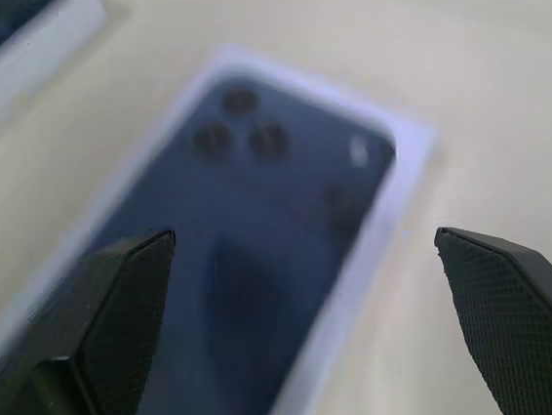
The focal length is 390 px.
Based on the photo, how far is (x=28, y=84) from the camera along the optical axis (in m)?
0.179

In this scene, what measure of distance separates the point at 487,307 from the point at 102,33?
204 millimetres

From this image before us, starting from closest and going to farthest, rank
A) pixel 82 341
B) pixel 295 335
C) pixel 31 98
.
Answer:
1. pixel 82 341
2. pixel 295 335
3. pixel 31 98

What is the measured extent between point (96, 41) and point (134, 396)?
7.10 inches

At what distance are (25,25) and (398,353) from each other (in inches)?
8.42

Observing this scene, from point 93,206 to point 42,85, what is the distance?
7.7 centimetres

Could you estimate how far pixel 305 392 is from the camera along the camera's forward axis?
111mm

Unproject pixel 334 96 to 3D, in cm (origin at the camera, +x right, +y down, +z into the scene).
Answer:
(2.4, -4.5, 15.7)

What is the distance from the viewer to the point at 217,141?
14.9 centimetres

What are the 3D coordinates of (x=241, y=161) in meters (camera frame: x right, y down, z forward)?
(-0.013, -0.017, 0.143)

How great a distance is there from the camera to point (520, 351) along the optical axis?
6.8cm

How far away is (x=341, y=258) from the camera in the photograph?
123mm

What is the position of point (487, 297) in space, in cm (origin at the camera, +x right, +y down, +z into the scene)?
(4.3, 1.8, 7.8)

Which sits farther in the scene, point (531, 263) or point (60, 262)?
point (60, 262)

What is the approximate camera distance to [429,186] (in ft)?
0.447

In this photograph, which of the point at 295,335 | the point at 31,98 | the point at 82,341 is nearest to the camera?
the point at 82,341

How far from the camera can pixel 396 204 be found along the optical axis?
5.20 inches

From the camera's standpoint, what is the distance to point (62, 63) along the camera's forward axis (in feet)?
0.605

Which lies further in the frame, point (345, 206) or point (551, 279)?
point (345, 206)

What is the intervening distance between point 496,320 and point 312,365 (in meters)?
0.056

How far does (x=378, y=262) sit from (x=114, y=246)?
0.080 m

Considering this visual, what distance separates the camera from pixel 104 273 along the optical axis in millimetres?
68

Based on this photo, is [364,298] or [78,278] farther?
[364,298]
